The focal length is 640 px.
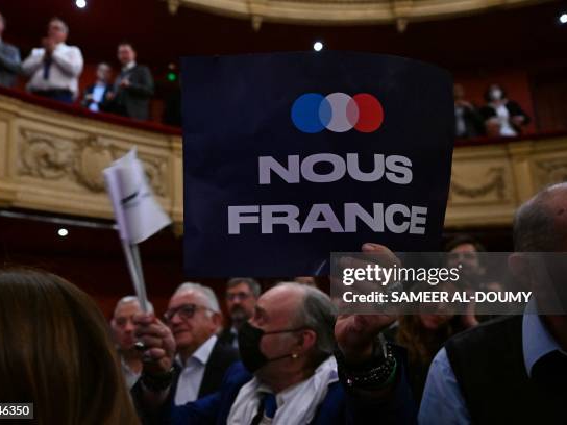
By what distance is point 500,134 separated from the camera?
29.3ft

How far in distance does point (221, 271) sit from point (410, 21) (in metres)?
9.33

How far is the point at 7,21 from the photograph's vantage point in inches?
349

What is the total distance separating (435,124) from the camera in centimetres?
153

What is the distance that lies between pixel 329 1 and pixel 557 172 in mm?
4329

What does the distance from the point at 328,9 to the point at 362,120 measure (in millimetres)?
9074

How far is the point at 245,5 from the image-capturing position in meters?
9.48

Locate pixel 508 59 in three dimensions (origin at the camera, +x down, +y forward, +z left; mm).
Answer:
(-2664, 11152, -3918)

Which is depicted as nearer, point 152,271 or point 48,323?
point 48,323

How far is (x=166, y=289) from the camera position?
29.2ft

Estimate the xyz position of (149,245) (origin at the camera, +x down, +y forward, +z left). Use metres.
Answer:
(0.42, 8.13, 1.72)

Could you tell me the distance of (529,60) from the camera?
11142 millimetres

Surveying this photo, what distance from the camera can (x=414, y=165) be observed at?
1489 millimetres

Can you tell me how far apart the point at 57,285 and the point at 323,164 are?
724 mm

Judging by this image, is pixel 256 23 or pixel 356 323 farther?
pixel 256 23

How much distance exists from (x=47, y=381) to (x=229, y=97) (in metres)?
0.85

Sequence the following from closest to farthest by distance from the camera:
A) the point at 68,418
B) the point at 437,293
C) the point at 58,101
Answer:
the point at 68,418 < the point at 437,293 < the point at 58,101

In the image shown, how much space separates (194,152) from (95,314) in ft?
2.04

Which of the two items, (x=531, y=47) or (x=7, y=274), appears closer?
(x=7, y=274)

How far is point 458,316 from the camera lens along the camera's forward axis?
2594 mm

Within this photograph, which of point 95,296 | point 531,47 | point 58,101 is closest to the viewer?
point 58,101

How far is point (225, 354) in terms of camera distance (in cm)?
349

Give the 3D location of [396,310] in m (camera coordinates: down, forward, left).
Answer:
(0.20, 1.30, -0.23)
